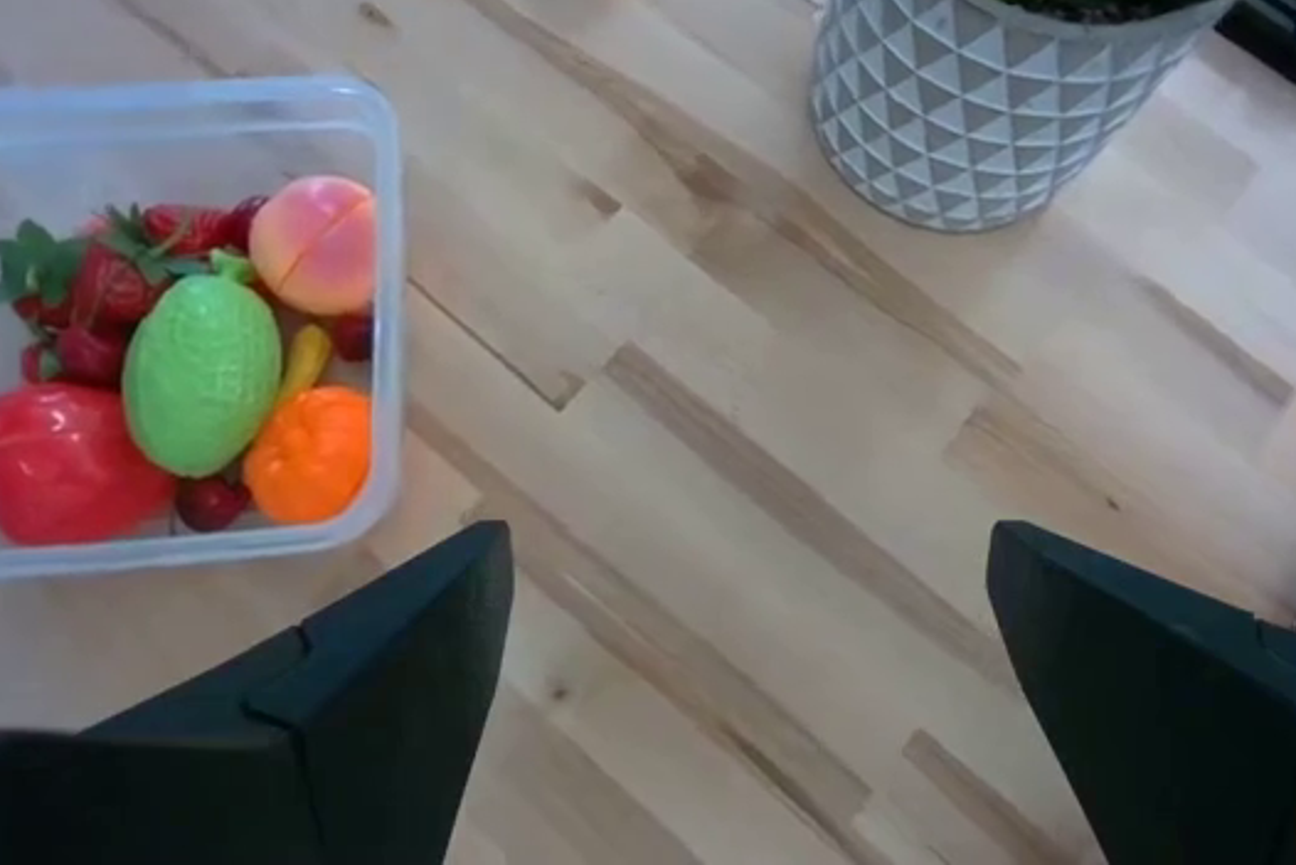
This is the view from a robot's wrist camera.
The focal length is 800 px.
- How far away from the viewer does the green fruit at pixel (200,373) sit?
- Approx. 10.1 inches
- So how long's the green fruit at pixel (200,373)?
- Approx. 2.6 inches
